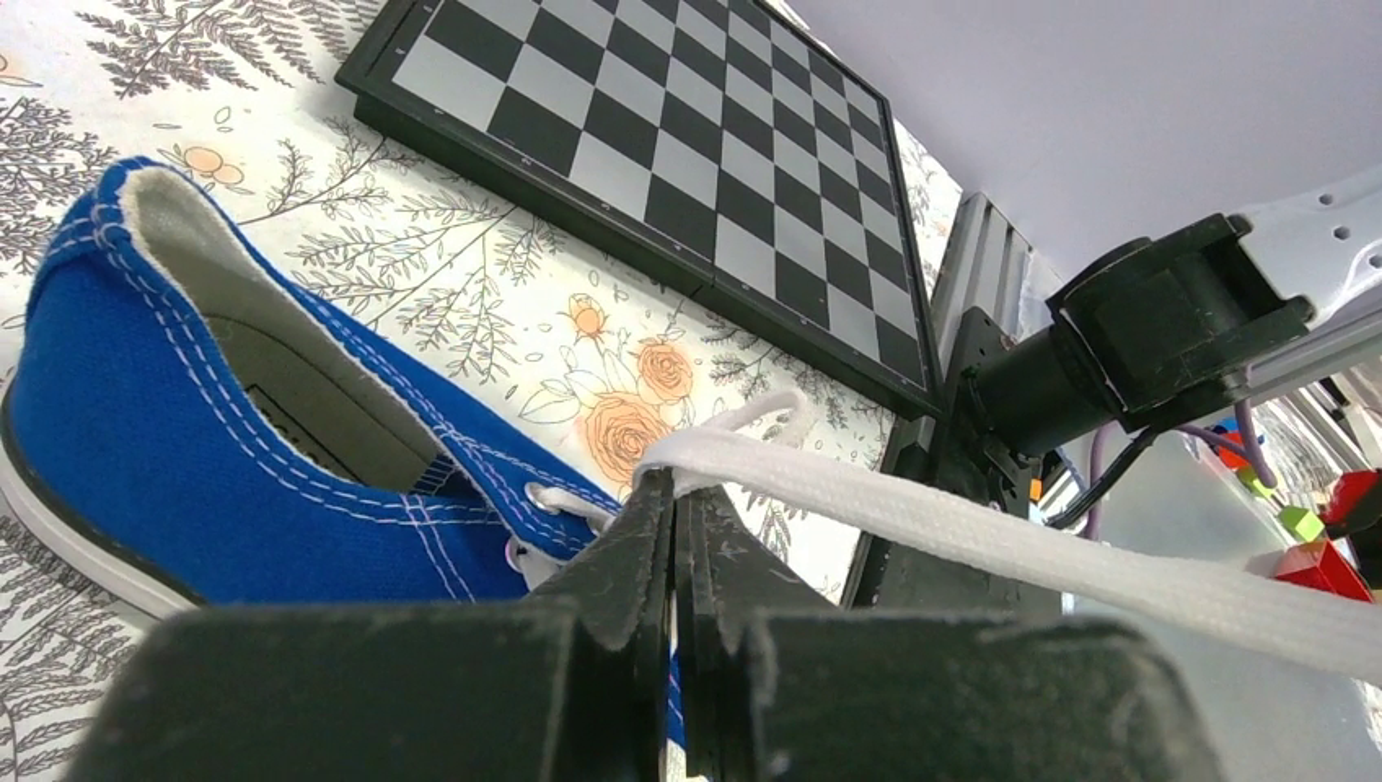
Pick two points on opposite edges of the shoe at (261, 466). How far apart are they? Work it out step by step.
True size ≈ 7.8 cm
Edges: (152, 612), (365, 330)
Size in pixels = sqrt((365 - 152)^2 + (612 - 330)^2) = 353 px
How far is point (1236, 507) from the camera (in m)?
0.64
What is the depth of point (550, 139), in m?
0.29
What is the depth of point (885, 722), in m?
0.03
